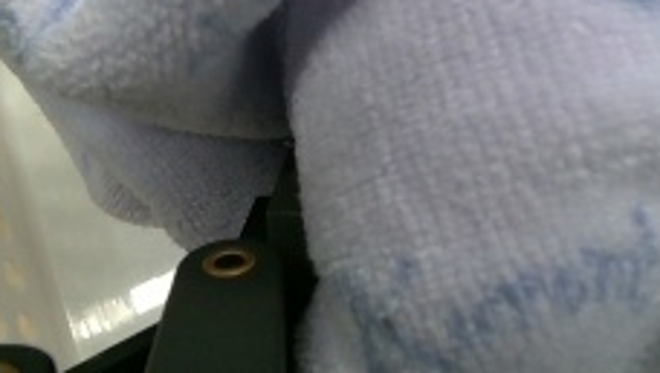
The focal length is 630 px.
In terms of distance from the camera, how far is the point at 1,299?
173 millimetres

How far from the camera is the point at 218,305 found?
0.233ft

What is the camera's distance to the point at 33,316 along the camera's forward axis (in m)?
0.185

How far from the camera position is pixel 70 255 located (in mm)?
204

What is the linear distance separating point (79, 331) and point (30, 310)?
0.71 inches

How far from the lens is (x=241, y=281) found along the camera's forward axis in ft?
0.246

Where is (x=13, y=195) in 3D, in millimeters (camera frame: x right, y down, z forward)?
(-97, 2, 204)

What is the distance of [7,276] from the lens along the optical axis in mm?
181

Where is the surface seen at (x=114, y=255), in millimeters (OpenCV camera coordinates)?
(-66, 21, 204)

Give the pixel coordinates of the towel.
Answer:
(502, 284)

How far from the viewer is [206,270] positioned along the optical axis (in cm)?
7.7

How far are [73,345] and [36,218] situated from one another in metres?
0.042

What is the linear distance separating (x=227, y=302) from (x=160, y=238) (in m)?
0.139

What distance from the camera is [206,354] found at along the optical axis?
0.063 meters
